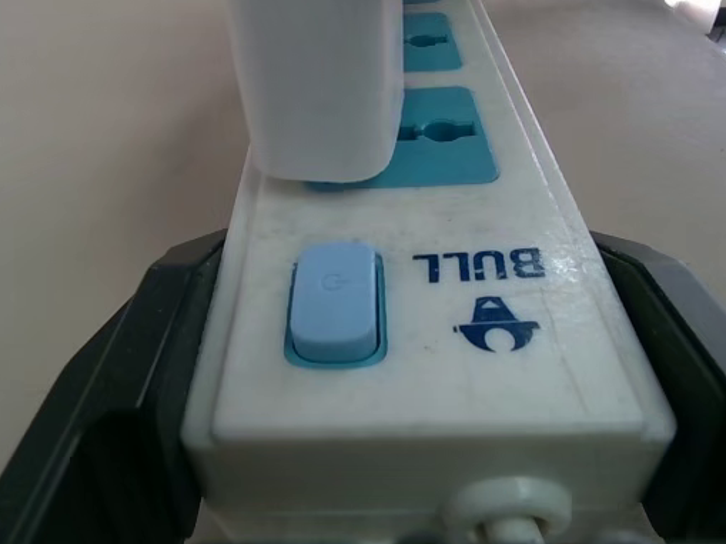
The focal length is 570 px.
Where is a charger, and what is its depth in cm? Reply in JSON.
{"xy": [300, 20], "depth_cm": 7.2}
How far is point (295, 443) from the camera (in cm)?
6.2
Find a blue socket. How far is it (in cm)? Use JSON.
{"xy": [438, 133], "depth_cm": 10.9}
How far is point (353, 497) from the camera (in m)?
0.068
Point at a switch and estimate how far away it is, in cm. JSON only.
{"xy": [335, 304], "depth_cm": 7.1}
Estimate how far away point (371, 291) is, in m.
0.072
